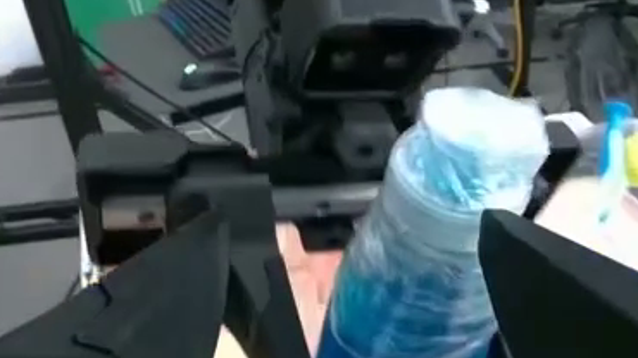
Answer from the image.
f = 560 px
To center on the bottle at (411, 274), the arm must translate right.
